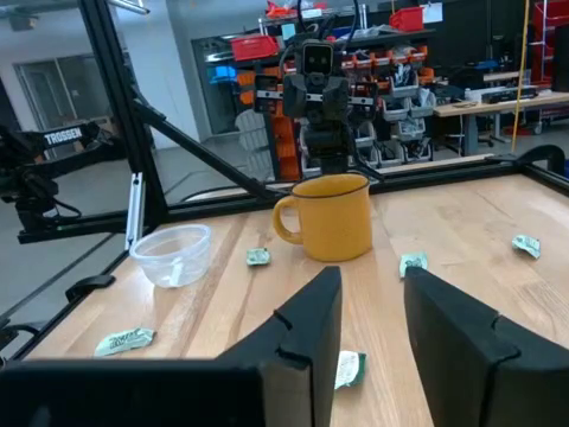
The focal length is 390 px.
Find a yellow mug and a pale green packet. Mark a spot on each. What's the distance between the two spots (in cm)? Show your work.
Yellow mug: at (327, 199), depth ≈ 47.5 cm
Pale green packet: at (135, 338), depth ≈ 40.1 cm
Difference across the image ≈ 24.9 cm
Depth difference = 47.5 − 40.1 = 7.4 cm
Straight-line distance = √(difference across the image² + depth difference²) = √(24.9² + 7.4²) = 26.0 cm
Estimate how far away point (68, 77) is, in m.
4.524
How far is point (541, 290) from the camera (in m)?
0.392
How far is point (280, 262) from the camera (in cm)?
53.4
